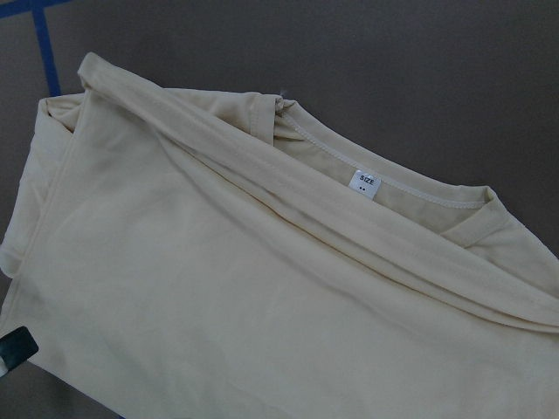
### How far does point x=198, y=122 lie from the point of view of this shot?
The camera is 305 millimetres from point x=198, y=122.

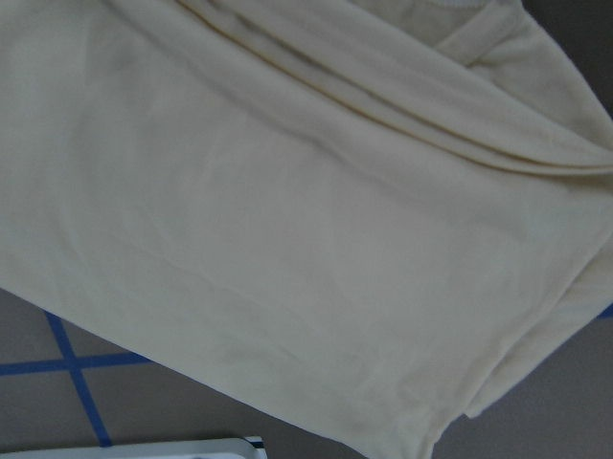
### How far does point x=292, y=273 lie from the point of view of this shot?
The camera is 280 millimetres from point x=292, y=273.

